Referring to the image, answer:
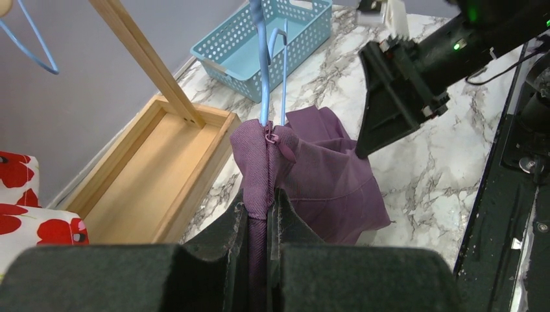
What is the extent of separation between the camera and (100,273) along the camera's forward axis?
31 mm

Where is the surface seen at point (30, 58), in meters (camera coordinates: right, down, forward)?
(-0.449, -0.182, 0.503)

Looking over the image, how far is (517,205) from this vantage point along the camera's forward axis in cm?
40.6

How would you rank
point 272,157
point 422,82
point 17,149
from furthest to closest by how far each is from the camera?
point 17,149 → point 422,82 → point 272,157

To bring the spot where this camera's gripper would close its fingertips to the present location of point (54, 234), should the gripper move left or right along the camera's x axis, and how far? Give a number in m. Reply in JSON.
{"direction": "left", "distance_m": 0.179}

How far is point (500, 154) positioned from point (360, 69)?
1.016 ft

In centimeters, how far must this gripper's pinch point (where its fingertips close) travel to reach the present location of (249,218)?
4.3

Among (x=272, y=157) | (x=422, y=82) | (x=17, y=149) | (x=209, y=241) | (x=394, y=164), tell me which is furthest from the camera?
(x=17, y=149)

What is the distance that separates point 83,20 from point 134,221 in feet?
1.348

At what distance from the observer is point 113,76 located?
0.640 metres

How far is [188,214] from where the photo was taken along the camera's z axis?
501 millimetres

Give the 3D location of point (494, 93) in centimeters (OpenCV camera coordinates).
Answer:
(40.0, -12.0, 51.2)

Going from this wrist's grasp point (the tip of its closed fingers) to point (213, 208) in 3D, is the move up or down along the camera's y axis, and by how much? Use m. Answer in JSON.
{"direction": "down", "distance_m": 0.071}

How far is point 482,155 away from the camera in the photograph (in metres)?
0.456

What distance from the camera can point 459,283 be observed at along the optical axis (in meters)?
0.371

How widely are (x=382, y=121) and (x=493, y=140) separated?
0.982 ft

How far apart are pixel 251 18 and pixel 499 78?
22.74 inches

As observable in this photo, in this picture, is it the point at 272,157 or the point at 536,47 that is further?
the point at 536,47

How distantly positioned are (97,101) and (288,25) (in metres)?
0.513

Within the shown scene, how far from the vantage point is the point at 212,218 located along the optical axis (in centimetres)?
50.4

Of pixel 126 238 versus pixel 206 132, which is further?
pixel 206 132

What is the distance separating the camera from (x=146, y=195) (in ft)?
1.831

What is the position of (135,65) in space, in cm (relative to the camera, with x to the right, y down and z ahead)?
(-34.5, -22.7, 67.8)

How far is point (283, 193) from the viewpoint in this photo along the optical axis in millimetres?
125

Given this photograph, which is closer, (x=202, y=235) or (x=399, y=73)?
(x=202, y=235)

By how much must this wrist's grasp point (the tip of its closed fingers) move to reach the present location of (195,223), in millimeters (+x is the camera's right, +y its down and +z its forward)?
(-141, 98, 357)

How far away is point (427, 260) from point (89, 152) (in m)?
0.775
